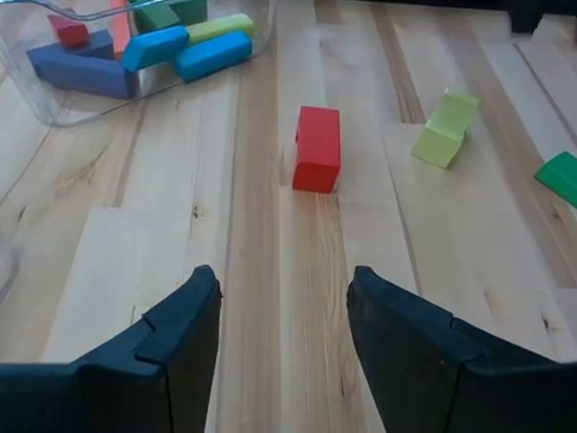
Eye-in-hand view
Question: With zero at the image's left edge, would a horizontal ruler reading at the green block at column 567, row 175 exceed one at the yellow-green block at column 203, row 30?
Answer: yes

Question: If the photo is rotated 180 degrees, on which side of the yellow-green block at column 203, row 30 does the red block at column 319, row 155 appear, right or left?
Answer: left

